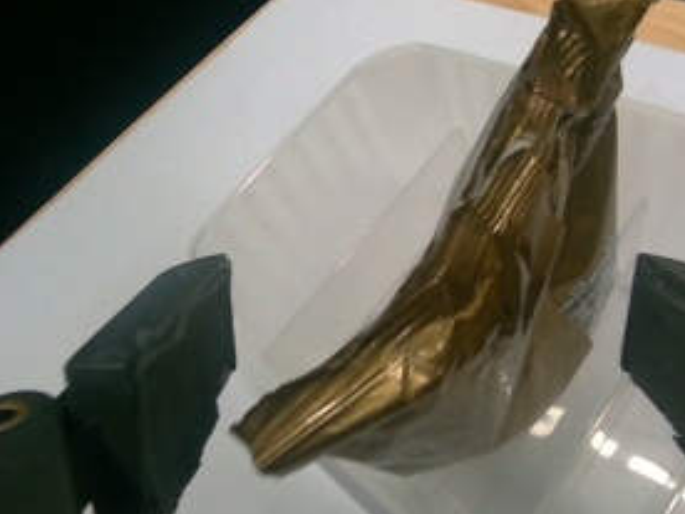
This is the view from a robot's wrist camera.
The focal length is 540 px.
**Question:** Need depth of the spot at (428, 485) from the camera. Reply in plain English.
**Answer:** The spot at (428, 485) appears at a camera distance of 21.6 centimetres.

**Question:** Need depth of the spot at (147, 65) from the camera. Reply in plain English.
**Answer:** The spot at (147, 65) appears at a camera distance of 45.0 centimetres.

**Question:** Need depth of the spot at (413, 232) from the camera. Reply in plain English.
**Answer:** The spot at (413, 232) appears at a camera distance of 21.6 centimetres.

**Question:** Need depth of the spot at (3, 78) from the camera. Reply in plain English.
**Answer:** The spot at (3, 78) appears at a camera distance of 39.4 centimetres.

**Question:** Need depth of the spot at (234, 202) from the camera. Reply in plain English.
**Answer:** The spot at (234, 202) appears at a camera distance of 21.1 centimetres.

